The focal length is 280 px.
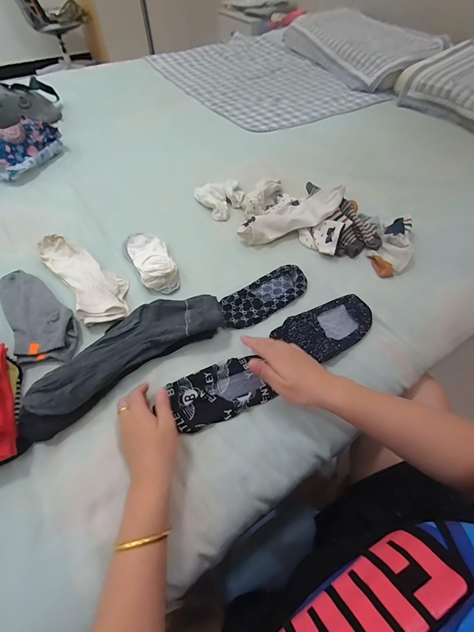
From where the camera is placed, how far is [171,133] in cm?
88.4

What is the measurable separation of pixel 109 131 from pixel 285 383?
1.004 metres

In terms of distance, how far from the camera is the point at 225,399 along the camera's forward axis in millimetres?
415

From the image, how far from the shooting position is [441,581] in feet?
0.626

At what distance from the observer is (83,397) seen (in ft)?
1.243

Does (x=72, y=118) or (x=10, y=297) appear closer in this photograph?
(x=10, y=297)

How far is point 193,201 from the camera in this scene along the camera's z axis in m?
0.704

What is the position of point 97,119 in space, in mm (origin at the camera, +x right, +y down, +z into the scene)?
(-478, -673, 972)

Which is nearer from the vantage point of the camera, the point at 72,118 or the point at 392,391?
the point at 392,391

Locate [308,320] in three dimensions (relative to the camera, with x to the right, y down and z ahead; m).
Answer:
(0.123, 0.007, 0.490)

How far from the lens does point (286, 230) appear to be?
61.2 centimetres

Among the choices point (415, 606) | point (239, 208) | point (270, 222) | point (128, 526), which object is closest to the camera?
point (415, 606)

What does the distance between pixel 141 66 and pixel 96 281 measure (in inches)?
51.41

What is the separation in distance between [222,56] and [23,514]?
1.791 metres

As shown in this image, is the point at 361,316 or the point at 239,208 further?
the point at 239,208

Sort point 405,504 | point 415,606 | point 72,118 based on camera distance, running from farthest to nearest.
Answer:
point 72,118 → point 405,504 → point 415,606

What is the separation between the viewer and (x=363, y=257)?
1.961ft

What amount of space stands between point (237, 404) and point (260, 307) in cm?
17.8

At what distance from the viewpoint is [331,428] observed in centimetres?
40.3

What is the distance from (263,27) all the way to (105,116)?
1.515 meters

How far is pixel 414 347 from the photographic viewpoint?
487 mm

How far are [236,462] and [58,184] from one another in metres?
0.799

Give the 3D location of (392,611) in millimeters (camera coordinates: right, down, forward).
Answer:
(103, 196, 189)
